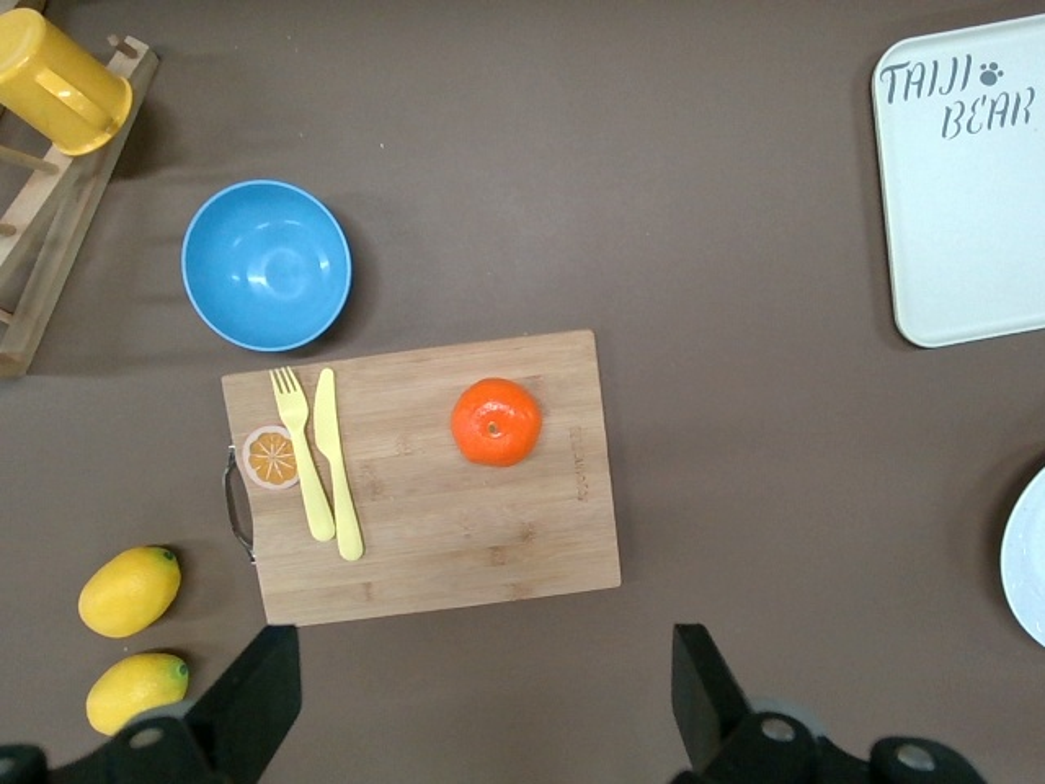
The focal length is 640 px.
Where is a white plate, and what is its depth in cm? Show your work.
Pixel: (959, 97)
Edges: (958, 31), (958, 342)
Apparent span = 342 − 31 = 311 px
Physical span ≈ 26.7 cm
Distance from the camera = focal length × physical span ÷ apparent span = 640 × 26.7 ÷ 311 = 54.9 cm
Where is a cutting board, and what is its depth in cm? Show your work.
Pixel: (459, 531)
Edges: (249, 501), (606, 458)
Apparent span = √((606 − 249)² + (501 − 458)²) = 360 px
Physical span ≈ 32.2 cm
Distance from the camera = focal length × physical span ÷ apparent span = 640 × 32.2 ÷ 360 = 57.2 cm
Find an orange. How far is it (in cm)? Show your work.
Pixel: (495, 420)
Edges: (453, 413), (540, 431)
Apparent span = √((540 − 453)² + (431 − 413)²) = 89 px
Physical span ≈ 7.1 cm
Distance from the camera = focal length × physical span ÷ apparent span = 640 × 7.1 ÷ 89 = 51.1 cm
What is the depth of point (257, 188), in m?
0.51
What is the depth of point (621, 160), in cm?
55.3
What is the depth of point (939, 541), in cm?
59.8
